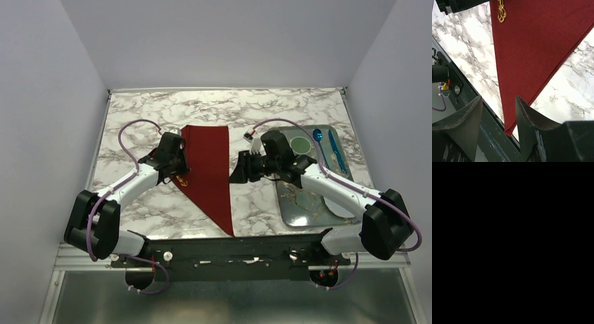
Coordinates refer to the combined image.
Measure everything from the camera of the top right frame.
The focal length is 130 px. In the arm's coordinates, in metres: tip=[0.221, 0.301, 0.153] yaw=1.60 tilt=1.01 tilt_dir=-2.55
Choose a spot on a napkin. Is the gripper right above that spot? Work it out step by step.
Napkin: at (536, 44)
Spot straight below the gripper: (547, 87)
Error right in the image ~ -0.019 m
Error up in the image ~ 0.084 m
Image right, in the arm's axes = (cos(yaw), sin(yaw)) = (cos(1.60), sin(1.60)) = (-0.029, 1.000)
Image up, in the arm's axes = (-sin(yaw), cos(yaw)) = (-1.000, -0.029)
Move = error right * image right + error up * image up = -0.019 * (-0.029, 1.000) + 0.084 * (-1.000, -0.029) = (-0.083, -0.021) m
New position = tip + move = (0.221, 0.301) + (-0.083, -0.021) = (0.138, 0.280) m
Length of the move = sqrt((-0.083)**2 + (-0.021)**2) = 0.086 m
Lined up (within 0.02 m)? 0.086 >= 0.02, so no
